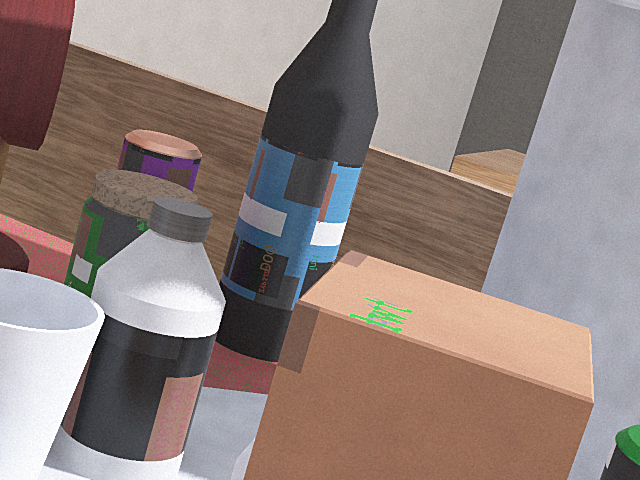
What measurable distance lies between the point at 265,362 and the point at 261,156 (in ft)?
0.47

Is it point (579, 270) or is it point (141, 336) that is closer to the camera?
point (141, 336)

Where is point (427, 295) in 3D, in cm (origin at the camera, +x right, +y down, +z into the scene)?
(2.9, 1.5, 32.8)

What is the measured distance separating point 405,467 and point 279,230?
564 mm

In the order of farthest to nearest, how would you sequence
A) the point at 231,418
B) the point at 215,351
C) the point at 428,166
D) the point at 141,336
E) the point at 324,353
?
the point at 428,166 > the point at 215,351 > the point at 231,418 > the point at 141,336 > the point at 324,353

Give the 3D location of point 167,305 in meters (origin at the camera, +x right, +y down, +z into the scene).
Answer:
(-0.073, 0.031, 0.586)

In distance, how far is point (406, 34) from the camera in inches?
167.81

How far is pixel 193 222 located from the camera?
0.60 m

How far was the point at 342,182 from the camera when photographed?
2.788 ft

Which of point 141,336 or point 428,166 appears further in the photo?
point 428,166

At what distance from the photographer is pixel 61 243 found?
1.01 meters

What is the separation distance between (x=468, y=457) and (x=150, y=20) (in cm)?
353.2

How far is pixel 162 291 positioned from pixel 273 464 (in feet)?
0.98

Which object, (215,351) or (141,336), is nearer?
(141,336)

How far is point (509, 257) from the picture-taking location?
80.0 cm

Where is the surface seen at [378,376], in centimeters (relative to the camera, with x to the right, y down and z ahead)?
(1.4, 3.2, 28.7)

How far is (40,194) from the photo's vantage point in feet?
3.93

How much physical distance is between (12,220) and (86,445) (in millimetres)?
466

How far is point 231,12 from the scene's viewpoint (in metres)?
3.85

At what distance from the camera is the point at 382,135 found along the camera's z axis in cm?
435.8

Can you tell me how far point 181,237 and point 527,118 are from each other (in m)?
3.81

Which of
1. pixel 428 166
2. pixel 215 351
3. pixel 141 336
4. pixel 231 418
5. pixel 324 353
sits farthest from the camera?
pixel 428 166

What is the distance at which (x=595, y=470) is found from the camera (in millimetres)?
689
